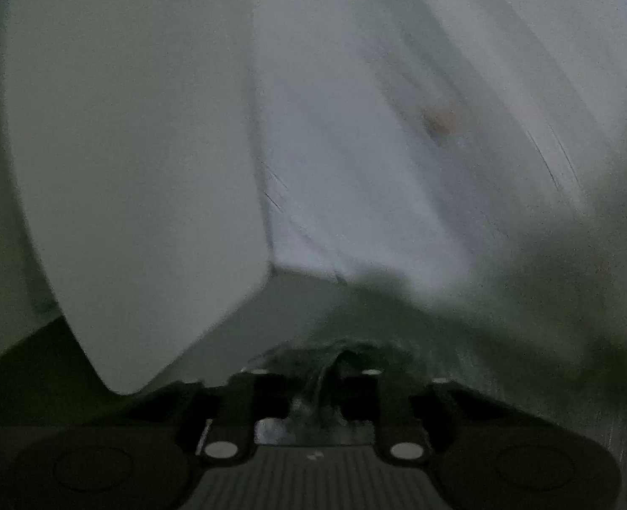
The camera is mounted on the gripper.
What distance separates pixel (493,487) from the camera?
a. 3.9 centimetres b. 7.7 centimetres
a. 3.9 centimetres
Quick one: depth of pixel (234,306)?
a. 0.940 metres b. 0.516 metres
b. 0.516 metres
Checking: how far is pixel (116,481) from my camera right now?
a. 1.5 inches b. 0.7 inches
a. 1.5 inches
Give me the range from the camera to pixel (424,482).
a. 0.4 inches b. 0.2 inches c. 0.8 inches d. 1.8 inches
d. 1.8 inches
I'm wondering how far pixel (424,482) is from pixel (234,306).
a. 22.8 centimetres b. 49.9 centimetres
b. 49.9 centimetres
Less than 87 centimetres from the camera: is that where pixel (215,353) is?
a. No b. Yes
b. Yes
